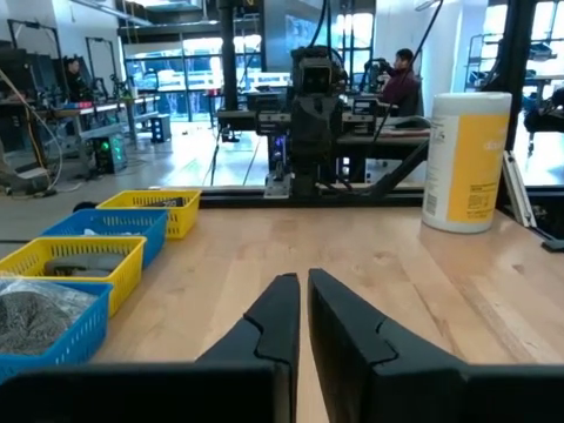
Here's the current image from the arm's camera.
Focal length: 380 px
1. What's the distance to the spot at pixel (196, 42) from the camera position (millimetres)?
Roughly 4713 millimetres from the viewpoint.
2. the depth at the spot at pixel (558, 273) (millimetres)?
Roughly 477 millimetres from the viewpoint.
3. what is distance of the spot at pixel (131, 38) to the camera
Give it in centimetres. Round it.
Looks like 481 centimetres.
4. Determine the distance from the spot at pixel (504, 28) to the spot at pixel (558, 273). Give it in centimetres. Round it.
I'd say 42 centimetres.
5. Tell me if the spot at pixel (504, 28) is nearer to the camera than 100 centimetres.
yes
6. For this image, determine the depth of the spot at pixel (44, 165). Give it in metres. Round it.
Close to 3.96 metres.
